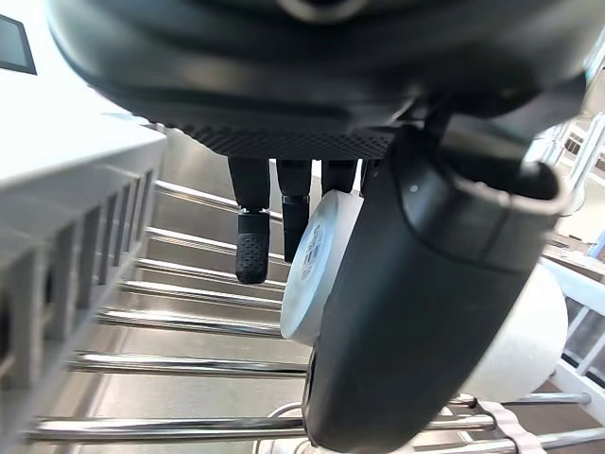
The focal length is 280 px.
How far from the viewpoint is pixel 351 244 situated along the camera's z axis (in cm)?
6.3

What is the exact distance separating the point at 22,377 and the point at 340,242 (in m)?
0.111

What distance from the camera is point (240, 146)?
0.269 feet

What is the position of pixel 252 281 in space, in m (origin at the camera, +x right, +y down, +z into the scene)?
(-0.032, 0.020, 0.143)

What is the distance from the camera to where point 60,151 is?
0.088m

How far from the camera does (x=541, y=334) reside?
106 millimetres

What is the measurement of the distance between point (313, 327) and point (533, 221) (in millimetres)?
68

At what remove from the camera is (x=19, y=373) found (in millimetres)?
87

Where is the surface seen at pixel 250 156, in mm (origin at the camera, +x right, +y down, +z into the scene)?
(-21, -27, 91)

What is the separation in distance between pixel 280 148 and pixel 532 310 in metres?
0.110

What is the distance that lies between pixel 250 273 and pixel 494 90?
0.122m

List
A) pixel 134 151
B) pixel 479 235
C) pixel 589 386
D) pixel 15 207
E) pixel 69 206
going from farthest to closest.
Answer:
pixel 589 386 > pixel 134 151 > pixel 69 206 > pixel 15 207 > pixel 479 235

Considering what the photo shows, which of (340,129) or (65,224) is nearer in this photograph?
(340,129)

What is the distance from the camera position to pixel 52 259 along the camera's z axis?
91 mm

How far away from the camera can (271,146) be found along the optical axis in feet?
0.269

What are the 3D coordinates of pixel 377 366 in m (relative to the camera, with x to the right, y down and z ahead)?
(0.012, 0.025, 0.056)

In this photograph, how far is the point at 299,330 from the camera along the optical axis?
96mm

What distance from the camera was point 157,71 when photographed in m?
0.043

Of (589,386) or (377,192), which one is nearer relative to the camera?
(377,192)

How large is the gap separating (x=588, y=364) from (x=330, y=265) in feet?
0.811

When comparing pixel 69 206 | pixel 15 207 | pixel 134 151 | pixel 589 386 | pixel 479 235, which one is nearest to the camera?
pixel 479 235

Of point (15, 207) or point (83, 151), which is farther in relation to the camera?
point (83, 151)

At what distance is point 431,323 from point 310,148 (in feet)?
0.190
